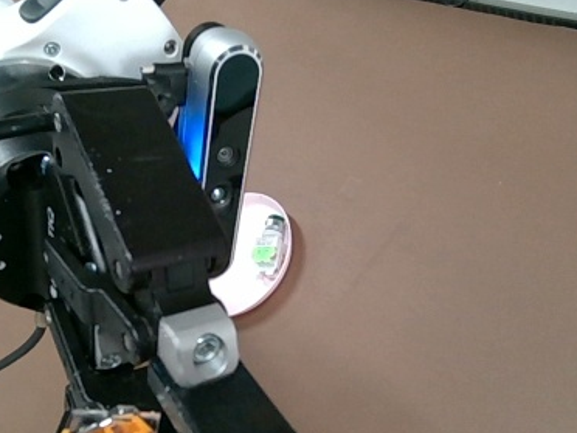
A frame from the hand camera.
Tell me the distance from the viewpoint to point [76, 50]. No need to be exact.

It's about 21 centimetres away.

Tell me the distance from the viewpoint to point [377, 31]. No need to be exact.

It's about 90 centimetres away.

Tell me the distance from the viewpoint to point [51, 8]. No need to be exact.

It's about 21 centimetres away.

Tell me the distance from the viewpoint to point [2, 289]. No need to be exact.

It's about 19 centimetres away.

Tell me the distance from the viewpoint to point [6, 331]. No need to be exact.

It's about 100 centimetres away.

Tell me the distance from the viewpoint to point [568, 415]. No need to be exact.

It's about 54 centimetres away.

